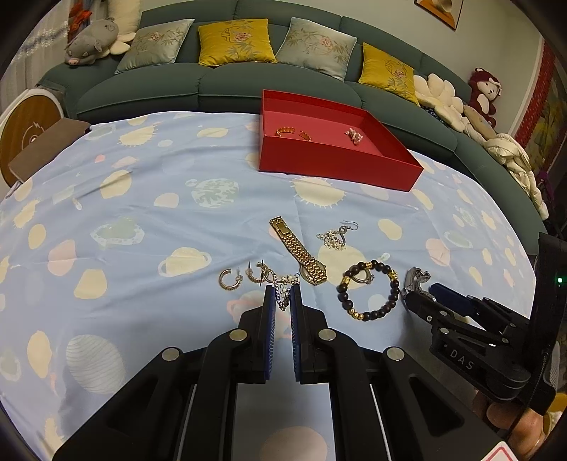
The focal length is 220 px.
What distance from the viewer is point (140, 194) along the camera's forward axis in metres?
0.206

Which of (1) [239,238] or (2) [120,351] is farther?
(1) [239,238]

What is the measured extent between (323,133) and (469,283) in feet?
1.163

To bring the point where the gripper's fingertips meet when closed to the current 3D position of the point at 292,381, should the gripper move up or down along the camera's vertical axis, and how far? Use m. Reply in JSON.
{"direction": "down", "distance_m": 0.063}

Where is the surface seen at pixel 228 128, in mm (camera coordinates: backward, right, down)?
(-328, -95, -185)

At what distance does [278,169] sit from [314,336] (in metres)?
0.223

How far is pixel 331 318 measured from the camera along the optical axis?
163 mm

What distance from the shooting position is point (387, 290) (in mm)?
188

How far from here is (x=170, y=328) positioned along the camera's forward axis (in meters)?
0.133

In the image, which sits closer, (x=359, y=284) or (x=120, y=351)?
(x=120, y=351)

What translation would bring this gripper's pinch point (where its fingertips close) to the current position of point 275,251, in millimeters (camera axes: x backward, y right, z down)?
(-64, -8, -23)

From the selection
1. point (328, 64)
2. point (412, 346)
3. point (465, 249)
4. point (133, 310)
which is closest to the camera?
point (133, 310)

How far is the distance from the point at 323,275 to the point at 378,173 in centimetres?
18.1

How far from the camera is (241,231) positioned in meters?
0.201

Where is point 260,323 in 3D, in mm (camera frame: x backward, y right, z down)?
(-85, -10, 35)

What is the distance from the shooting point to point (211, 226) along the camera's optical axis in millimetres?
198

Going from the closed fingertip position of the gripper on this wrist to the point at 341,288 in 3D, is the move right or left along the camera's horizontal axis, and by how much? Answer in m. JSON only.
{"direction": "right", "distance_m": 0.048}

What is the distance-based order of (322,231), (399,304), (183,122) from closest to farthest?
(399,304)
(322,231)
(183,122)

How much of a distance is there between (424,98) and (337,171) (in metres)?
1.387

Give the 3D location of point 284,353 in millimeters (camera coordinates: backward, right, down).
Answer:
(-140, 0, 81)

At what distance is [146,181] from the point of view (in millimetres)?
220

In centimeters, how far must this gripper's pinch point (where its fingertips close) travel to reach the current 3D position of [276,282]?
4.4

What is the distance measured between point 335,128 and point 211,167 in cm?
29.1

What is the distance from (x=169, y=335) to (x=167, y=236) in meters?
0.090

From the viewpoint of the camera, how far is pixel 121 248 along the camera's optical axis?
159mm

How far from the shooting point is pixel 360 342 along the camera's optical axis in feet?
0.503
